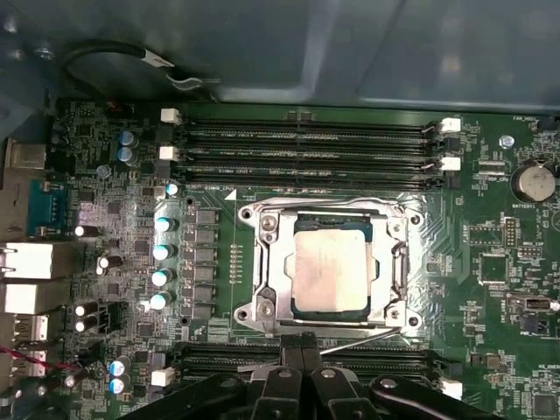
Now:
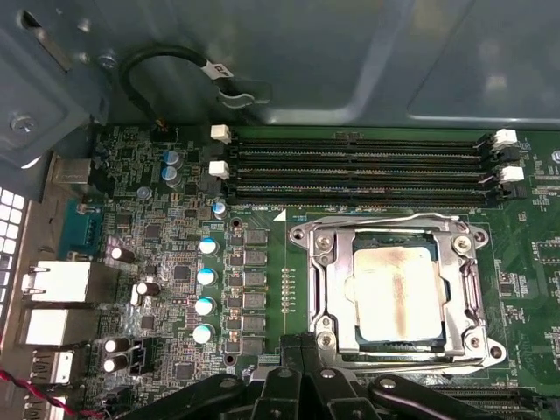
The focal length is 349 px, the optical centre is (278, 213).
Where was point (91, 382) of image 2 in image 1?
[68, 337]
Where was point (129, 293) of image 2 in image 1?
[95, 264]
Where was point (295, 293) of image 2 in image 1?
[242, 267]
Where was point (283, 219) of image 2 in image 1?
[234, 198]
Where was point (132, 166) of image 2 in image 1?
[91, 144]
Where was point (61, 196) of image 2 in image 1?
[23, 178]
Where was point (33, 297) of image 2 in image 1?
[6, 275]
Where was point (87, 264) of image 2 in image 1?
[50, 246]
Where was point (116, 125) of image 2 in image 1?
[73, 100]
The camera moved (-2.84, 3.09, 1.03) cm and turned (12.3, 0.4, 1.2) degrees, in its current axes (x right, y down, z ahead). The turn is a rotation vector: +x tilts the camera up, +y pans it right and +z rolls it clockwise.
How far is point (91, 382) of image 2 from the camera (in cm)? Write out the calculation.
Match in image 1: (68, 337)
Lens distortion: small
Corrected for the turn = (68, 337) rotated by (-12.3, -0.4, -1.2) degrees = (45, 436)
Shift in y = 436 - 382 = 54 px
Pixels from centre = 436 - 213 = 223 px
Depth = (focal length * move down - pixels from centre * move ahead) / shift = (349 * 3.09 - 223 * 1.03) / 54 = (1078.41 - 229.69) / 54 = 848.72 / 54 = 15.7 cm
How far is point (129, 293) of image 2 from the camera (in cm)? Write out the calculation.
Match in image 1: (95, 264)
Lens distortion: small
Corrected for the turn = (95, 264) rotated by (-12.3, -0.4, -1.2) degrees = (83, 349)
Shift in y = 349 - 293 = 56 px
Pixels from centre = 349 - 213 = 136 px
Depth = (focal length * move down - pixels from centre * move ahead) / shift = (349 * 3.09 - 136 * 1.03) / 56 = (1078.41 - 140.08) / 56 = 938.33 / 56 = 16.8 cm
